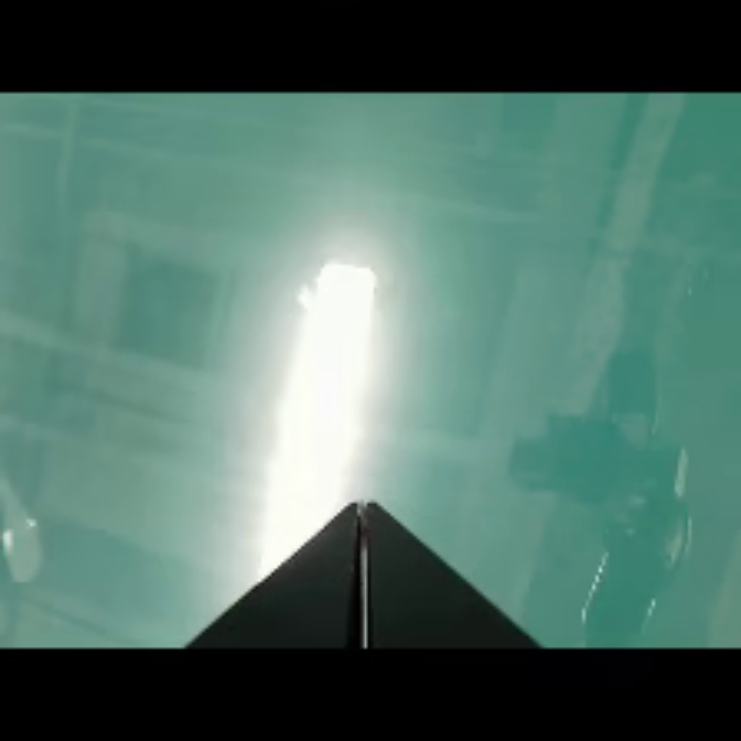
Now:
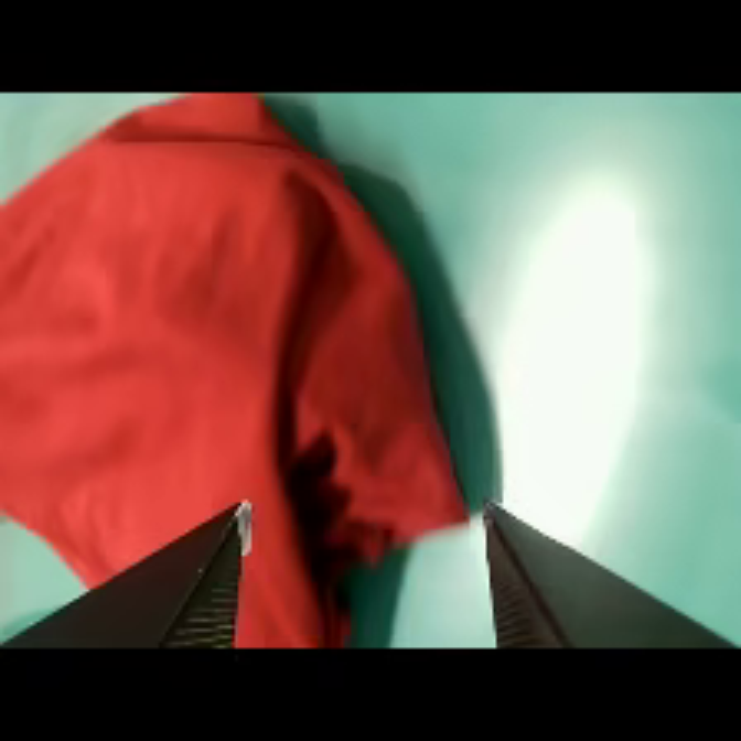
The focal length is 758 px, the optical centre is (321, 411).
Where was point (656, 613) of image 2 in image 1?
on the gripper
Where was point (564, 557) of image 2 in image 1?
on the gripper
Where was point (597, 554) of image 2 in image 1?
[428, 305]
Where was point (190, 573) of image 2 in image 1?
on the gripper
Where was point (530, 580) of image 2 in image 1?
on the gripper
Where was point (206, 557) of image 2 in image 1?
on the gripper
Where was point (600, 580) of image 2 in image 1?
on the gripper
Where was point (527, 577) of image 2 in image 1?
on the gripper
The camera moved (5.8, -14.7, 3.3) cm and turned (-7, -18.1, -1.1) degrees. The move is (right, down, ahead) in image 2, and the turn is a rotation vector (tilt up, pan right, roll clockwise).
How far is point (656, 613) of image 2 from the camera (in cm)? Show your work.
Match in image 1: it moves with the camera, so can't triangulate
Depth by eye ≈ 11.1 cm
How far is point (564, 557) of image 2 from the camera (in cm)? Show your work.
Match in image 1: it moves with the camera, so can't triangulate
Depth by eye ≈ 13.3 cm
